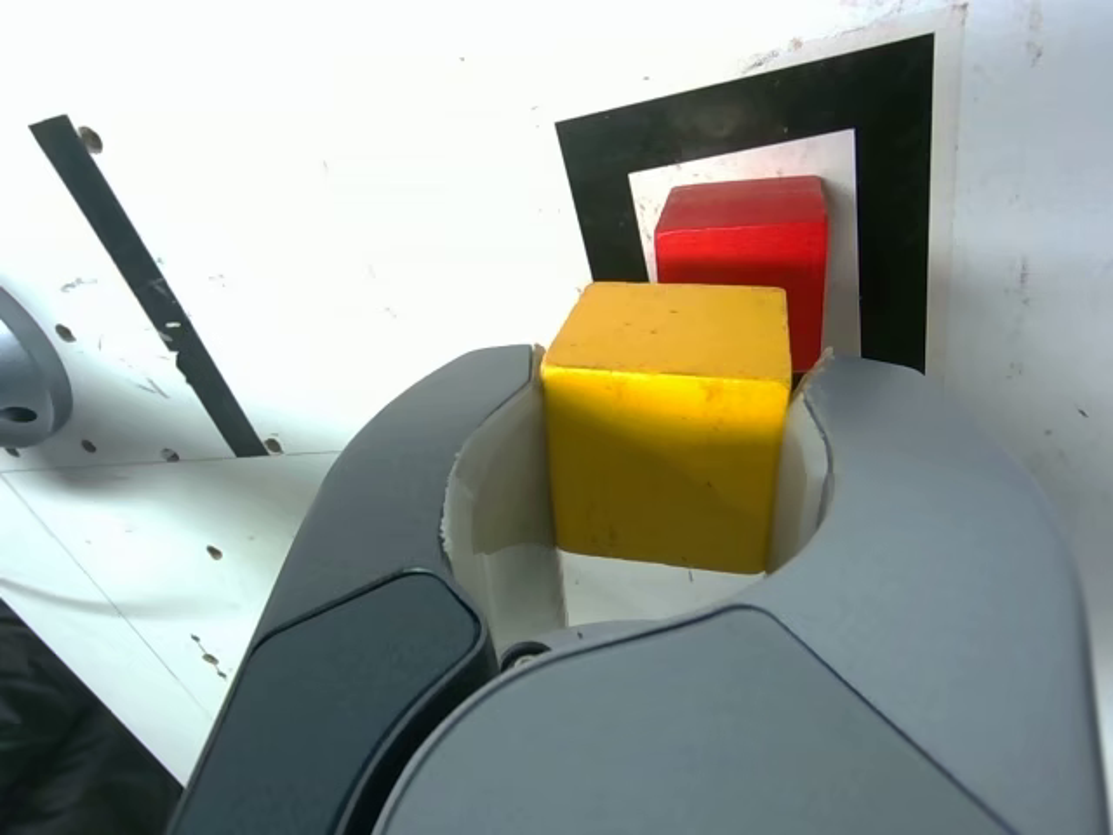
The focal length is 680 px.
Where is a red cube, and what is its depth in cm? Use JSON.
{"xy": [755, 233], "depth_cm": 15.8}
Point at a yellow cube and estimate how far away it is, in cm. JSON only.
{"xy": [666, 378], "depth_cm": 10.3}
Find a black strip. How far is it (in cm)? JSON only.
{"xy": [56, 134], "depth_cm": 24.2}
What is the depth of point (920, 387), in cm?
9.0
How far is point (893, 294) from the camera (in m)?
0.20
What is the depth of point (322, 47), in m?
0.20
